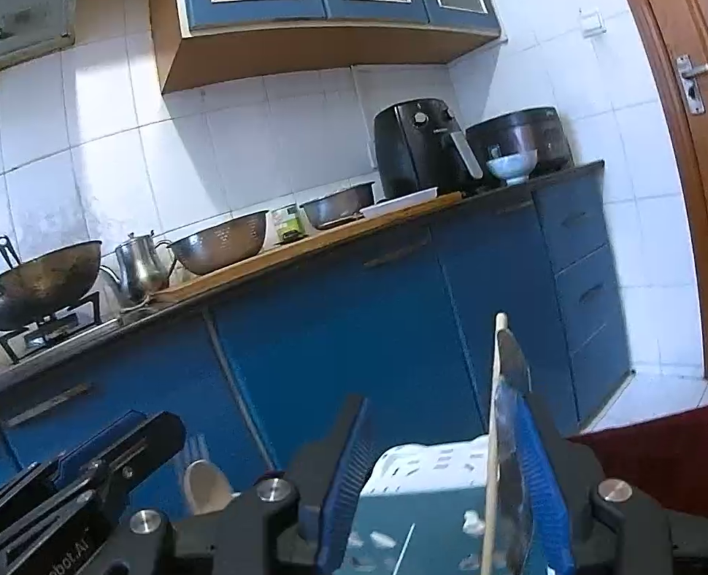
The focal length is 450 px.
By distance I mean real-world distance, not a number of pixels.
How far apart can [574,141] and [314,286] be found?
3.605 ft

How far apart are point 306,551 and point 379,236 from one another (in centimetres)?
77.5

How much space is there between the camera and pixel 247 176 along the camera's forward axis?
4.032 ft

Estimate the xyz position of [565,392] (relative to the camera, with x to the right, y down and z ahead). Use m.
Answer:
(0.600, 0.308, 1.163)

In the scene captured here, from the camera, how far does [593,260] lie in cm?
125.9

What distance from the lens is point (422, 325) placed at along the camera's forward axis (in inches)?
34.82

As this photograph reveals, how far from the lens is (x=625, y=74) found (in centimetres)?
108.9

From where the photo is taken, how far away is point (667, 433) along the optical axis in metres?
0.33

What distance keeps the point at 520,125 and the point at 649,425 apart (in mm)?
1094

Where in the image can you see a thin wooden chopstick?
(489, 487)

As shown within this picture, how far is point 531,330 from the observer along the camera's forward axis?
107.6 centimetres

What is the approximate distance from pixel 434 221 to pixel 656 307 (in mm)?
948

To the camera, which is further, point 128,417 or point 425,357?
point 425,357

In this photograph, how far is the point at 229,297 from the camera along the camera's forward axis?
68.1 centimetres

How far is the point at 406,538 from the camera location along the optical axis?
0.670ft

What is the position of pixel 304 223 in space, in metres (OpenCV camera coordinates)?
(-0.143, -0.178, 1.249)

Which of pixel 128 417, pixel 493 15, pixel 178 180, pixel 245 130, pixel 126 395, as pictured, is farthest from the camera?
pixel 493 15

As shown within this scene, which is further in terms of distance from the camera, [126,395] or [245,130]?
[245,130]
